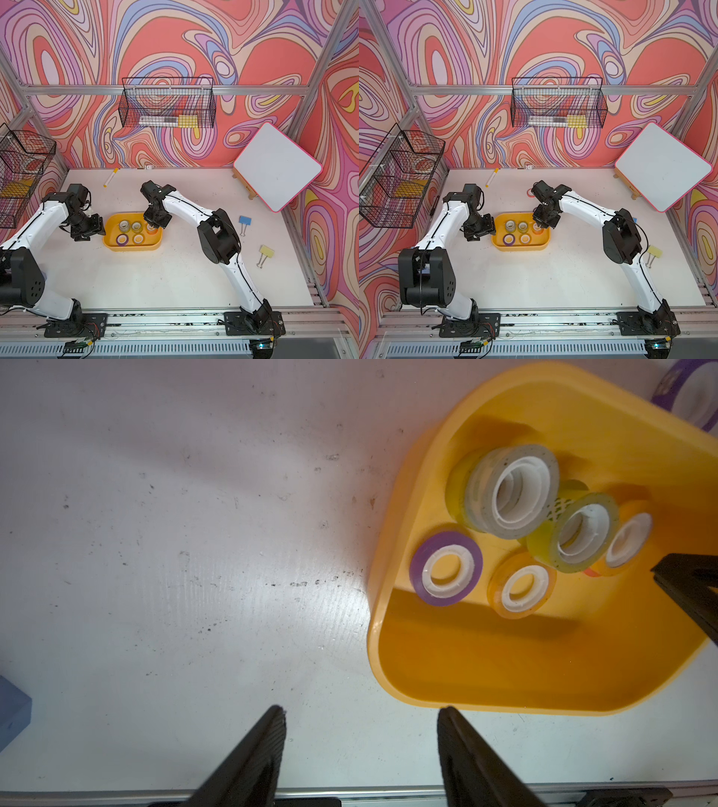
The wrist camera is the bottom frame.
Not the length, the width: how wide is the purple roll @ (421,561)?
Approx. 5.3 cm
